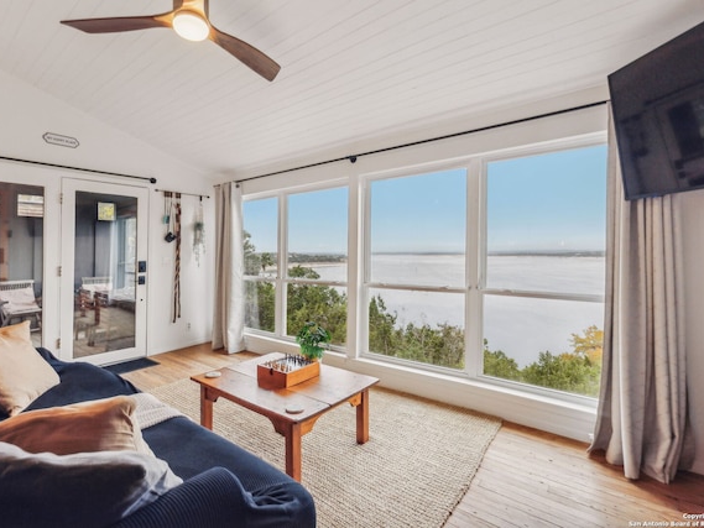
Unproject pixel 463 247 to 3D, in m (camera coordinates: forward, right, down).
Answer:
(3.04, 0.94, -0.14)

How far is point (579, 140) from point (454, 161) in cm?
87

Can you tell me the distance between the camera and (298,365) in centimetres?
230

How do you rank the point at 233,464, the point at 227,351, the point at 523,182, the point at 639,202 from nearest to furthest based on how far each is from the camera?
the point at 233,464, the point at 639,202, the point at 523,182, the point at 227,351

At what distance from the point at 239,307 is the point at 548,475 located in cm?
354

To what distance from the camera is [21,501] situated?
0.69 meters

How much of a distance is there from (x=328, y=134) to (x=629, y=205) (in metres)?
2.38

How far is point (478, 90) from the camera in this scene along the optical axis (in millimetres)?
2534

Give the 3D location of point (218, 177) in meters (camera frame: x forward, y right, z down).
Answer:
(4.71, -1.81, -1.17)

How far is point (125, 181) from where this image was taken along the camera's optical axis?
12.8ft

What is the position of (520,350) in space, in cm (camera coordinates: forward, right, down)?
(282, 131, 68)

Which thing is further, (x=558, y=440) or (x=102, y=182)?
(x=102, y=182)

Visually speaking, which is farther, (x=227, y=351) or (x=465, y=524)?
(x=227, y=351)

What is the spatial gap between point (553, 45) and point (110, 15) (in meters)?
2.79

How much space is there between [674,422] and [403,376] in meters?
1.77

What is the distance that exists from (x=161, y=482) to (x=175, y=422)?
813 mm

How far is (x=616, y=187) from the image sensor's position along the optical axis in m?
2.20

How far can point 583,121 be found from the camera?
241 centimetres

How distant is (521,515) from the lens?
1.74 metres

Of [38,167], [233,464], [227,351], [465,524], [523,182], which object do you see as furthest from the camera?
[227,351]

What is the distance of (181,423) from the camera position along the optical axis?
5.30 ft

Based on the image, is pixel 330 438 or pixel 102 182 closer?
pixel 330 438

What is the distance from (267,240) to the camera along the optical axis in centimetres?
446
